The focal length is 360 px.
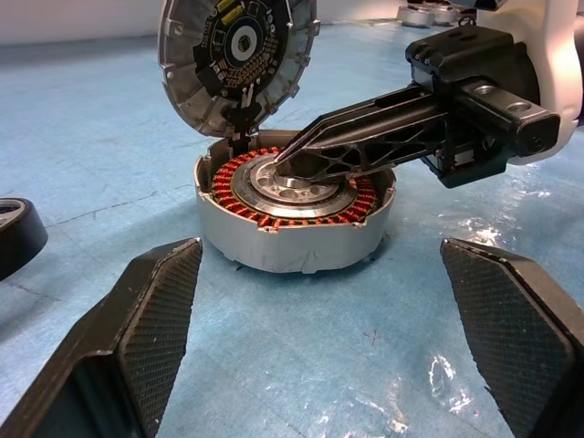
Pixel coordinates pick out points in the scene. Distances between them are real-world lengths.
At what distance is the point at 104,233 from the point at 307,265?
109 millimetres

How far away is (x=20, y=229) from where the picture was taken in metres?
0.130

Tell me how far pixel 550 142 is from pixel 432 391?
0.093 metres

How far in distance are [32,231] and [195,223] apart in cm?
7.7

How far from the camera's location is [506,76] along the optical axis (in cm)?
13.7

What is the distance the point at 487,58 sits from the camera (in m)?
0.135

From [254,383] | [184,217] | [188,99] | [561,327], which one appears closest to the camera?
[561,327]

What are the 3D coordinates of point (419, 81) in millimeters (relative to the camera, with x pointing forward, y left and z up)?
(162, -58, 64)

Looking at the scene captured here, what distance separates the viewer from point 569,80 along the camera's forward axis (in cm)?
13.3

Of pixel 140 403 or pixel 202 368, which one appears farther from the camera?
pixel 202 368

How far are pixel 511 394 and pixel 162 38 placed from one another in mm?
152

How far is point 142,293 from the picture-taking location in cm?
7.0

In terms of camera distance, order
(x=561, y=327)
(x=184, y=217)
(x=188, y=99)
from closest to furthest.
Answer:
(x=561, y=327) < (x=188, y=99) < (x=184, y=217)

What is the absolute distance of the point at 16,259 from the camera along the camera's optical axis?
129 millimetres

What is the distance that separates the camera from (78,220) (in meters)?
0.193

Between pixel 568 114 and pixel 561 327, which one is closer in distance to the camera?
pixel 561 327

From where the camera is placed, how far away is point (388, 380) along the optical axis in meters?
0.130

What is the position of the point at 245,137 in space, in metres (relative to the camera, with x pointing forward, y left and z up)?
(0.195, 0.025, 0.046)

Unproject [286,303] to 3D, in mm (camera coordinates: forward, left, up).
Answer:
(156, 3, -35)

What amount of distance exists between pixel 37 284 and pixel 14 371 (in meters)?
0.042

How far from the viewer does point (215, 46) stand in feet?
0.514

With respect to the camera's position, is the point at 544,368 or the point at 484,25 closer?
the point at 544,368

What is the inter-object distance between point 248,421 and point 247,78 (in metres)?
0.152
